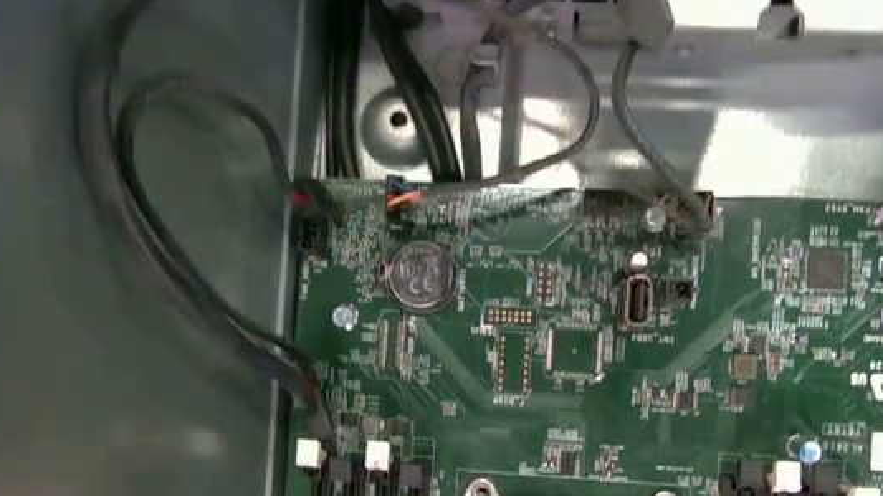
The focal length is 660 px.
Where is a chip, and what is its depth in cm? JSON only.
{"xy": [827, 265], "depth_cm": 19.6}
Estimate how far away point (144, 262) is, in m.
0.12
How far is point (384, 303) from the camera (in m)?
0.21
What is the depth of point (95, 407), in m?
0.12
